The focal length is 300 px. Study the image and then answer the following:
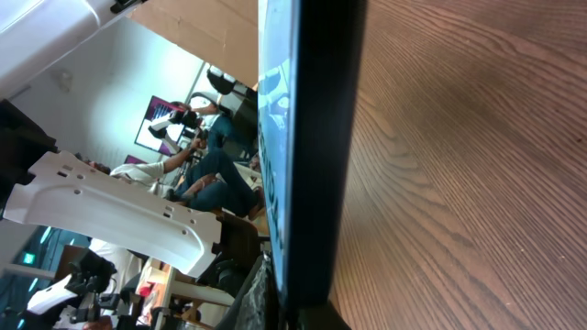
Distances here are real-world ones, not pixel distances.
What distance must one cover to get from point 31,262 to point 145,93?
2558mm

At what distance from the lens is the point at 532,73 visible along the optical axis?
0.273 m

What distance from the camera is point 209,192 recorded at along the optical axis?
201.6 centimetres

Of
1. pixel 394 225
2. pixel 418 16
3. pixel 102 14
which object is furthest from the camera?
pixel 418 16

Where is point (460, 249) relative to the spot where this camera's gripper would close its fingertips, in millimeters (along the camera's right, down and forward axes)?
(154, 43, 173)

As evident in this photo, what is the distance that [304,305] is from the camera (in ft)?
0.203

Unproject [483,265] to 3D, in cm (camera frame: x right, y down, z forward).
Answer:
(16.0, 8.5, 24.5)

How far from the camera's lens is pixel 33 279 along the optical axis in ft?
11.846

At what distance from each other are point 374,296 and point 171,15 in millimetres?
726

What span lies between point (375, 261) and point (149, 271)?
165.4cm

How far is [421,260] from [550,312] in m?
0.108

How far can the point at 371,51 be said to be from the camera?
565 mm

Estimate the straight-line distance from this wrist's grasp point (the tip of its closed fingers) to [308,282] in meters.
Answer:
0.036

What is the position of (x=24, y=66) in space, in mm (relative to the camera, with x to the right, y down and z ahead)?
(-192, -70, 212)

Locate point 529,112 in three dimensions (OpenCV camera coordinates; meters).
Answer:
(0.212, -0.046, 0.262)

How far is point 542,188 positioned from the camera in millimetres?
230

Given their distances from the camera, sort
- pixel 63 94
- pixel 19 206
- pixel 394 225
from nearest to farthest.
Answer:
1. pixel 19 206
2. pixel 394 225
3. pixel 63 94

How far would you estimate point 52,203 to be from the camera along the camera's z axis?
0.896 feet

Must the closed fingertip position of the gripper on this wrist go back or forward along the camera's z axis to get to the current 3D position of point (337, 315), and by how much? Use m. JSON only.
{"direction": "back", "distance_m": 0.036}

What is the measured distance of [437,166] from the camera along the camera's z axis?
12.87 inches

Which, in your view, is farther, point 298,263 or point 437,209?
point 437,209

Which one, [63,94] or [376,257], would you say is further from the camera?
[63,94]

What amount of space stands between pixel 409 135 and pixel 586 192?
19.3cm

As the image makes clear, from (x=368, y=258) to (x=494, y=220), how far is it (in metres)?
0.152

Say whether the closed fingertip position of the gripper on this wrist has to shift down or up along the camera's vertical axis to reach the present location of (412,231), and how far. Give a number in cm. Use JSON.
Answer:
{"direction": "down", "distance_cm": 3.8}

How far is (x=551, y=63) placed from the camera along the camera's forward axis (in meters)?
0.262

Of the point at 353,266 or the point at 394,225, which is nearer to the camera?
the point at 394,225
